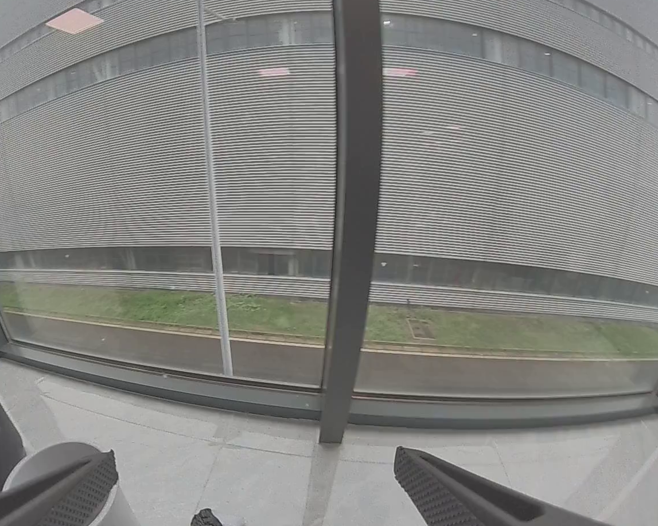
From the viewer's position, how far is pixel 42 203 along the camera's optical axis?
660 mm

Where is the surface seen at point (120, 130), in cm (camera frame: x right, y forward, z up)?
(-51.0, 62.2, 36.6)

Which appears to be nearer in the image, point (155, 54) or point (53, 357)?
point (155, 54)

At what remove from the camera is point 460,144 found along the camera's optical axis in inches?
25.49

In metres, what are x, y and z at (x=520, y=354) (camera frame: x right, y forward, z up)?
(0.582, 0.821, -0.247)

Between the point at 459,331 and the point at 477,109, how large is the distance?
1.772ft

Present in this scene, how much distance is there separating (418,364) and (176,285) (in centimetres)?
72.1

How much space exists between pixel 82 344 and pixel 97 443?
43.0 cm

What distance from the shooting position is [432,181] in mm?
675

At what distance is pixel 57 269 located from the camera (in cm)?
73.0

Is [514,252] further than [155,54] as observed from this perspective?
Yes

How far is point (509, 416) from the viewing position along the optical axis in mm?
808

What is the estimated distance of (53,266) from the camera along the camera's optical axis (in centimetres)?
72.5

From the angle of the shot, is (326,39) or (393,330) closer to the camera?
(326,39)

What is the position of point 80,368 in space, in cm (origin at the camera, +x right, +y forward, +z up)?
(-88.2, 78.6, -36.8)

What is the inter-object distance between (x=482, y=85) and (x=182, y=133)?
27.06 inches

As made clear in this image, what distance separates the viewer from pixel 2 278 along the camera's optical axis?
73.4 cm

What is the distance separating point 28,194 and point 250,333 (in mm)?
869

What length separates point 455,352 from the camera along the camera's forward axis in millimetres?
816

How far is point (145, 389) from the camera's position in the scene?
781mm

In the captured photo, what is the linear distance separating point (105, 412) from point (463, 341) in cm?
109.5
